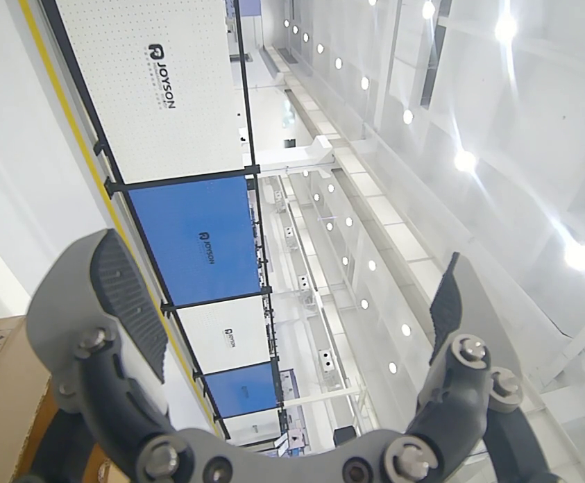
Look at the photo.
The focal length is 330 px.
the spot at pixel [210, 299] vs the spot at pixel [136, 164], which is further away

The spot at pixel [210, 299]

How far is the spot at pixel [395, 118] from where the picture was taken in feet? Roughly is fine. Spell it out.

Sixteen feet

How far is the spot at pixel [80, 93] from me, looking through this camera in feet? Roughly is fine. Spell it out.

Seven feet

